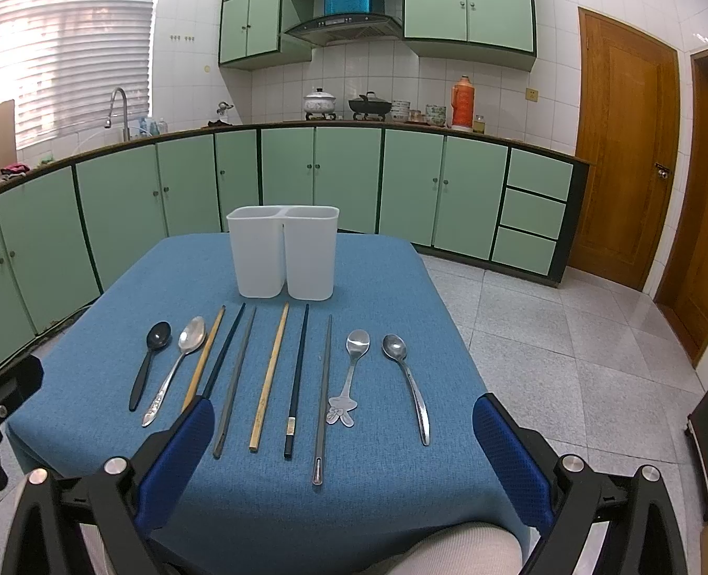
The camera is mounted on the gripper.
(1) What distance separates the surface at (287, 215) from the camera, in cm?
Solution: Roughly 44 centimetres from the viewpoint.
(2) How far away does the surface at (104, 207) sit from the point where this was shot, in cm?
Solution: Looks like 119 centimetres.
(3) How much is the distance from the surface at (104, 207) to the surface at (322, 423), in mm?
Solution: Somewhere around 1590 millimetres.
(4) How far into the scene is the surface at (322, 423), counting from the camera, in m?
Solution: Around 0.27 metres.
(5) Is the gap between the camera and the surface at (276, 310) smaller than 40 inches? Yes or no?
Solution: yes
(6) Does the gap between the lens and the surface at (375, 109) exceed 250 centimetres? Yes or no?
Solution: no
